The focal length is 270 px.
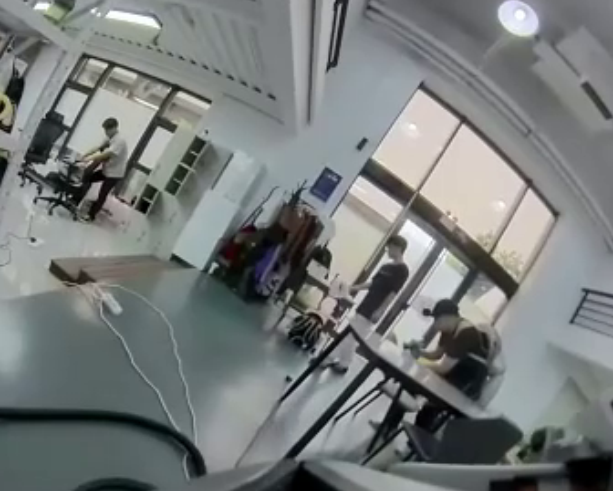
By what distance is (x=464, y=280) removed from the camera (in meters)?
4.67

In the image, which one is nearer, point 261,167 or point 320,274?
point 320,274

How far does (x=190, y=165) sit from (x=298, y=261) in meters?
2.13

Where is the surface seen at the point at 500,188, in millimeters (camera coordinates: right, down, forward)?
(3652, -1247, 4843)

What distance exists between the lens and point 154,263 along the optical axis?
3152 mm

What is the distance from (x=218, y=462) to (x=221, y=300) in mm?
2288

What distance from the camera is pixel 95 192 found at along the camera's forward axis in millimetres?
3946

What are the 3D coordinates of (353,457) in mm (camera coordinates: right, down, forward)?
(333, 1366, 1444)

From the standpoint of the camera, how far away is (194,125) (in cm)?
470.2

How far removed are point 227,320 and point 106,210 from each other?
337.7 centimetres

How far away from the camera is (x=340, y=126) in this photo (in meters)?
4.46

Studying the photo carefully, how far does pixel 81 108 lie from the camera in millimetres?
4534

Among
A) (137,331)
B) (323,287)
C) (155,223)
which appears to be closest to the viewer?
(137,331)

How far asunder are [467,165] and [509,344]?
336.2cm

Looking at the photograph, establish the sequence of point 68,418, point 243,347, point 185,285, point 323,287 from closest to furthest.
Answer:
point 68,418
point 243,347
point 185,285
point 323,287

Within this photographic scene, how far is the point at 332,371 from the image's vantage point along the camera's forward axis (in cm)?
291.4

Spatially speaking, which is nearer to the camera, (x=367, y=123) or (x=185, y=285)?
(x=185, y=285)

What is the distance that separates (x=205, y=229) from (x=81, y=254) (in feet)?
5.46

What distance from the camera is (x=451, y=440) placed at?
1014 millimetres

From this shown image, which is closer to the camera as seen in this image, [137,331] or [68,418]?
[68,418]

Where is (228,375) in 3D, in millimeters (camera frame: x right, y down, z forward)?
(-508, 825, 1598)

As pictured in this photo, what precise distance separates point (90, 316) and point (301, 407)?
59.78 inches

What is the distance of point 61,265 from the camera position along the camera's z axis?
1.91 m
